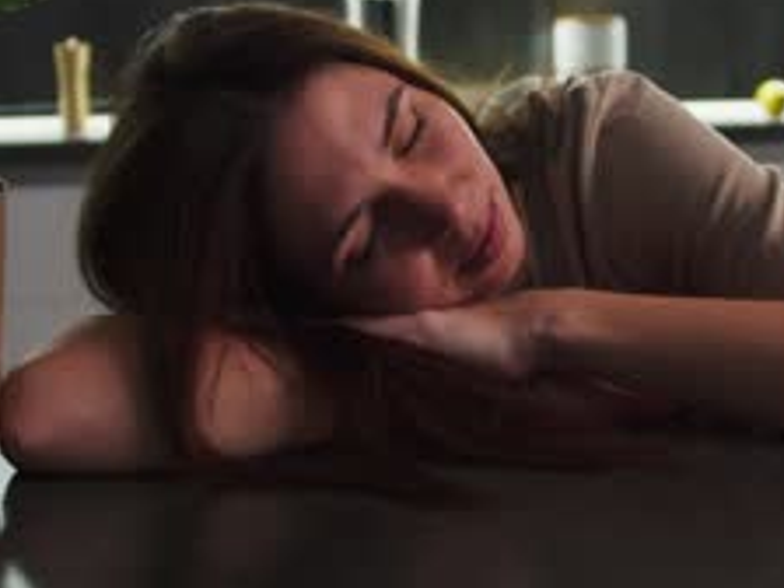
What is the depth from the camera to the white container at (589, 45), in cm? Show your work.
Edge pixels: (549, 45), (629, 45)
True size across the view ≈ 16.6 cm
Size in pixels = 629 − 549 = 80 px
Focal length ≈ 1310 px
Distance = focal length × true size / size in pixels = 1310 × 16.6 / 80 = 271.8 cm
